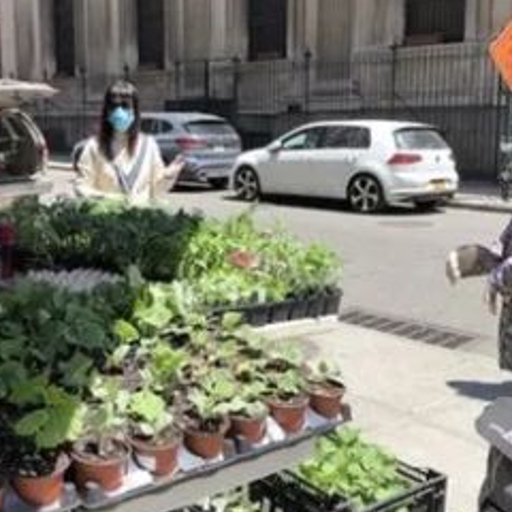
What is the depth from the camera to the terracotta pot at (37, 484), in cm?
196.4
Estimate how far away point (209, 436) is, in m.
2.242
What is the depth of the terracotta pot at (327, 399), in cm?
253.1
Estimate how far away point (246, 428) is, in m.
2.326
